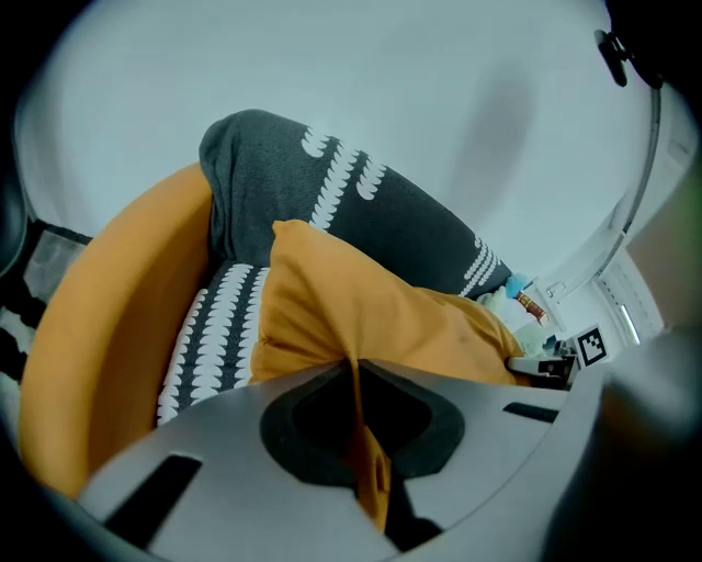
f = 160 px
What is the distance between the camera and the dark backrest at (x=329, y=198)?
It's 302 millimetres away.
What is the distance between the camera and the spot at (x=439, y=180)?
It's 363 millimetres away.
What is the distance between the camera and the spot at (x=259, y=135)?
It's 202 millimetres away.
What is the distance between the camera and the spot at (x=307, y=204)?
It's 296 millimetres away.
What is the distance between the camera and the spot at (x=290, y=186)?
It's 267 millimetres away.
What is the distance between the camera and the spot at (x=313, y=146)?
It's 245 millimetres away.
